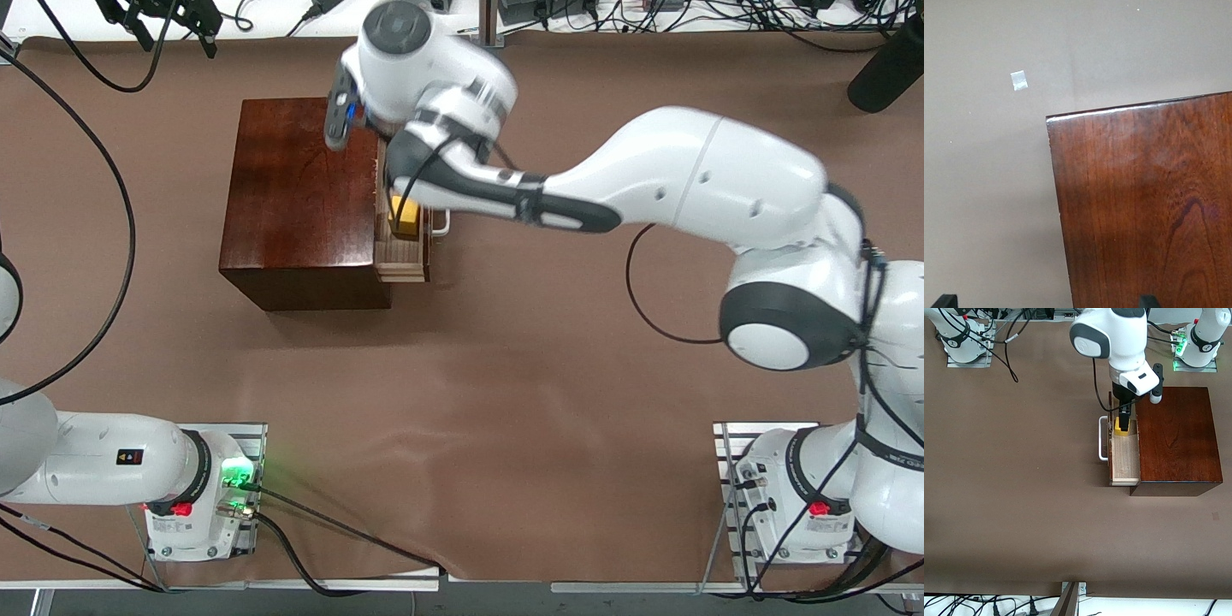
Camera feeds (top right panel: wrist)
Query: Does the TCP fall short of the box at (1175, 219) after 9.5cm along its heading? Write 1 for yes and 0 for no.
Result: 1
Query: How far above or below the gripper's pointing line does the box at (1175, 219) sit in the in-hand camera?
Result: Should be 1.1cm up.
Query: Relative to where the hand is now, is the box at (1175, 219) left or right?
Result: Right, judging by the image.
